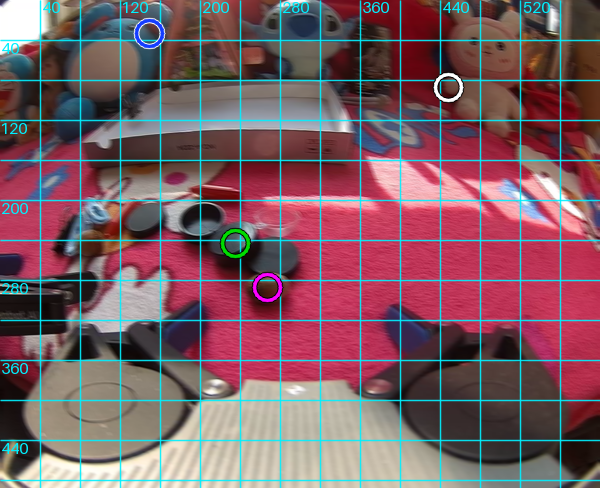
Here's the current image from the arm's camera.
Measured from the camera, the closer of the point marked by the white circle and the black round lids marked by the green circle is the black round lids marked by the green circle.
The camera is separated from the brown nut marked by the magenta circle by 15 centimeters.
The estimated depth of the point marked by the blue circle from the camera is 36 centimeters.
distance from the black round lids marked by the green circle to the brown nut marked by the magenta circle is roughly 4 centimeters
